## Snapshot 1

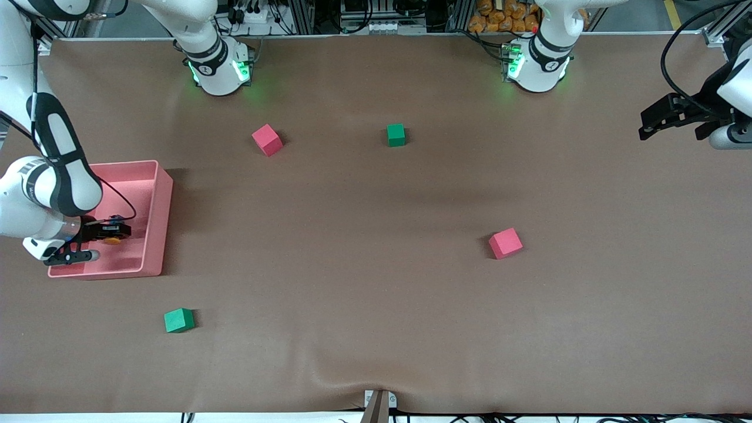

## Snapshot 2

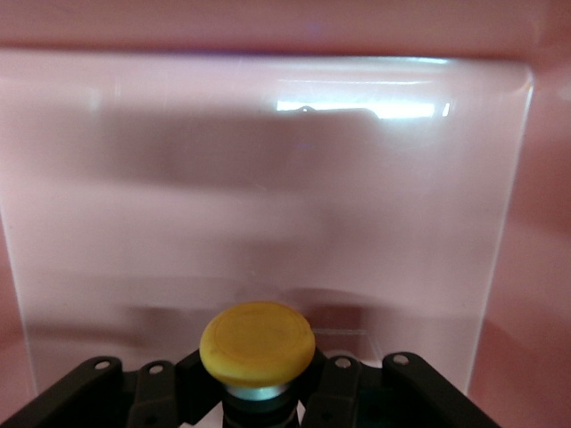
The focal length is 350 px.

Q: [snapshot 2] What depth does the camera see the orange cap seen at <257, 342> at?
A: Approx. 4.6 inches.
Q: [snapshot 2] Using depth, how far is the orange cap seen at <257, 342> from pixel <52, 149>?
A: Approx. 4.8 inches.
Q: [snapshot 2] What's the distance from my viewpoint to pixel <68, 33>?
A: Approx. 5.2 inches.
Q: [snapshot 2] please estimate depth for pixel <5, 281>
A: Approx. 6.5 inches.
